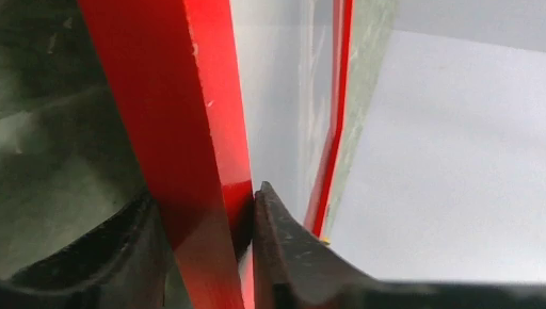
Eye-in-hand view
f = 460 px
- What's the 3D distance the spot at 155,196 to the spot at 397,103, in mm? No need to be exact. Return JSON.
- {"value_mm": 812}
- How far does the frame bar located at 144,14 lie from the point of view of this shot, in mm? No need to be exact. Return JSON.
- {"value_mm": 82}
- Give the depth of the spot at 140,301 relative to the camera. [mm] No need to be exact. Return JSON.
- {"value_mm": 87}
